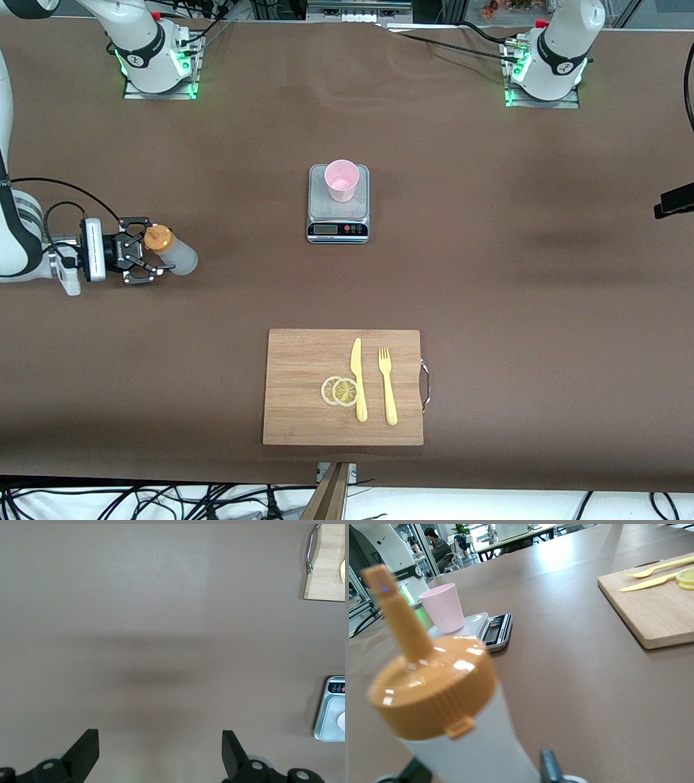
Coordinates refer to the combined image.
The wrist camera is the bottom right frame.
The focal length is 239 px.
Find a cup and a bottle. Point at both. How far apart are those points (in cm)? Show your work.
Cup: at (443, 607), depth ≈ 44.9 cm
Bottle: at (464, 733), depth ≈ 11.6 cm
Offset across the image ≈ 18.0 cm
Depth offset = 44.9 - 11.6 = 33.3 cm
Distance = √(offset across the image² + depth offset²) = √(18.0² + 33.3²) = 37.9 cm
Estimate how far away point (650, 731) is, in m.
0.222
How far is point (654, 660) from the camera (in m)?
0.301
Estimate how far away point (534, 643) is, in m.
0.429
